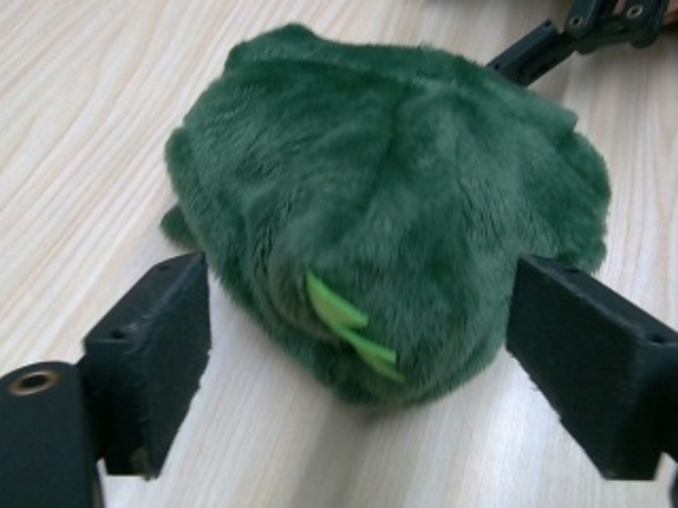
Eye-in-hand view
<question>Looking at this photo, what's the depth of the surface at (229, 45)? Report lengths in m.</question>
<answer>It's roughly 0.264 m from the lens.</answer>
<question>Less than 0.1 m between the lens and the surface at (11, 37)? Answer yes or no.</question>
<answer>No.</answer>
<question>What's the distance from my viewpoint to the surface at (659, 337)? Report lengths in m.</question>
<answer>Approximately 0.070 m.</answer>
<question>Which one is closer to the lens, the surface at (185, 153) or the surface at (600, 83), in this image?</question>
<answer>The surface at (185, 153), by the look of it.</answer>
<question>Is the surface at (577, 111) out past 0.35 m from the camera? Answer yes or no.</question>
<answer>No.</answer>
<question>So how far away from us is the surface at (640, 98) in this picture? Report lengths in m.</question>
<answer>0.252 m or so.</answer>
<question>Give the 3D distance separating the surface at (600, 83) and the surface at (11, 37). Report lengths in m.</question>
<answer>Best guess: 0.340 m.</answer>
